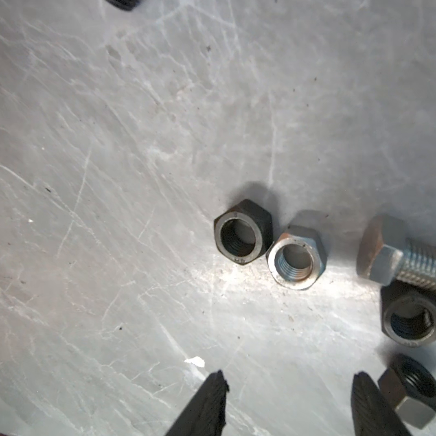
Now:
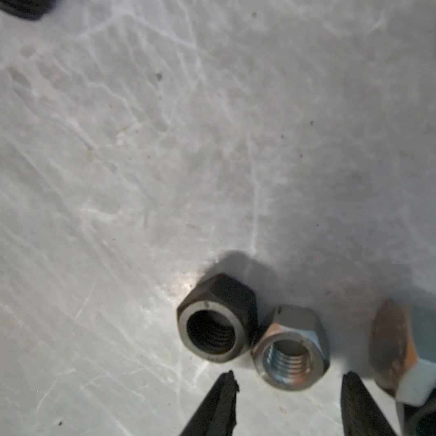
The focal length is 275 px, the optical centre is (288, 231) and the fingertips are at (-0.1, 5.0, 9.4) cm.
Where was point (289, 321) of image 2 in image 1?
[295, 232]
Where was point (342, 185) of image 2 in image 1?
[337, 127]
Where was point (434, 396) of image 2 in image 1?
[403, 291]
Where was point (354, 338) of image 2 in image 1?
[346, 253]
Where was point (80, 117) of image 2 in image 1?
[152, 80]
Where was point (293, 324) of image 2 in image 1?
[299, 234]
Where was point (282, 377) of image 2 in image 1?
[288, 275]
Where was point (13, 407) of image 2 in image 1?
[87, 313]
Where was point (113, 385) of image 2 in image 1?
[162, 295]
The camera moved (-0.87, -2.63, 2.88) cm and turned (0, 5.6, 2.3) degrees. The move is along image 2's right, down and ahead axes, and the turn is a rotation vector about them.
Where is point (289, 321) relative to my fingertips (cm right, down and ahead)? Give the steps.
In image 1: (295, 232)
Lens distortion: small
Corrected for the turn = (295, 232) rotated by (0, -5.6, -2.3) degrees = (268, 232)
Disparity in y = 232 - 321 = -89 px
Pixels from centre = 232 - 231 = 1 px
Depth = (focal length · move down - pixels from centre · move ahead) / disparity = (275 · (-2.63) - 1 · 2.88) / (-89) = (-723.25 - 2.88) / (-89) = -726.13 / (-89) = 8.2 cm
Right of the camera ≈ 0.0 cm
Down from the camera ≈ 2.5 cm
Offset = (right, down, depth) - fingertips = (0.0, 2.5, 8.2) - (-0.1, 5.0, 9.4) = (0.1, -2.5, -1.2) cm
Between the fingers? no
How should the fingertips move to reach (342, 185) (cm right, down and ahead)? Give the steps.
In image 1: (337, 127)
Lens distortion: small, but non-square pixels can throw off triangulation
Depth ≈ 8.1 cm
Right of the camera = (x - centre x) · depth / focal length = (342 - 288) · 8.1 / 275 = 1.6 cm
Down from the camera = (y - centre y) · depth / focal length = (185 - 231) · 8.1 / 275 = -1.4 cm
Offset = (right, down, depth) - fingertips = (1.6, -1.4, 8.1) - (-0.1, 5.0, 9.4) = (1.7, -6.4, -1.3) cm
Between the fingers? no
